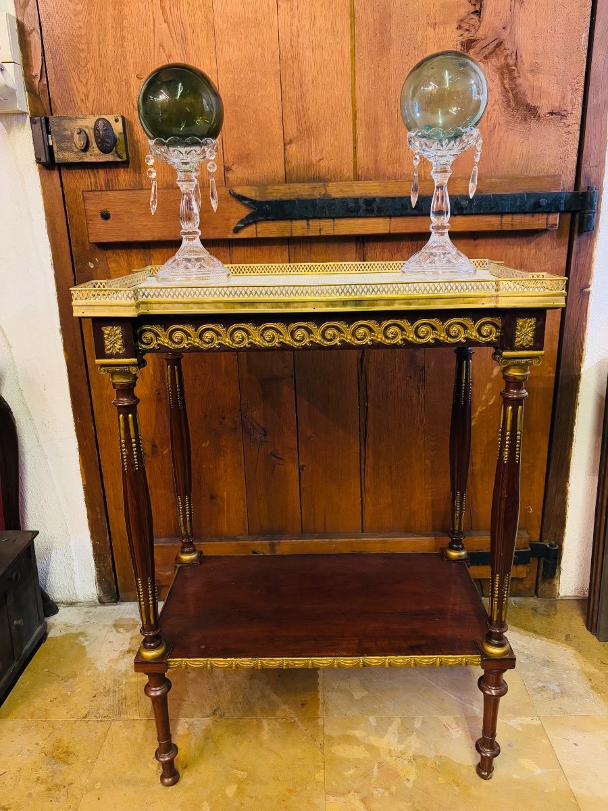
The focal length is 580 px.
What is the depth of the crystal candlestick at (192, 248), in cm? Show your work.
Endpoints: (181, 144), (194, 283)
Physical span ≈ 27.6 cm
Span in pixels = √((194 - 181)² + (283 - 144)²) = 140 px
Distance from the camera = focal length × physical span / span in pixels = 580 × 27.6 / 140 = 114.3 cm
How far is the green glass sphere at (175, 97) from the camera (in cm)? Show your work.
Endpoints: (137, 103), (222, 103)
Physical span ≈ 15.8 cm
Span in pixels = 222 - 137 = 85 px
Distance from the camera = focal length × physical span / span in pixels = 580 × 15.8 / 85 = 107.8 cm
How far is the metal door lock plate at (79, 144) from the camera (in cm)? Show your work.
Endpoints: (33, 142), (127, 137)
Physical span ≈ 22.4 cm
Span in pixels = √((127 - 33)² + (142 - 137)²) = 94 px
Distance from the camera = focal length × physical span / span in pixels = 580 × 22.4 / 94 = 138.2 cm
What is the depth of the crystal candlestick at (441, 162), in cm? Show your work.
Endpoints: (444, 139), (439, 275)
Physical span ≈ 26.3 cm
Span in pixels = √((444 - 439)² + (275 - 139)²) = 136 px
Distance from the camera = focal length × physical span / span in pixels = 580 × 26.3 / 136 = 112.2 cm
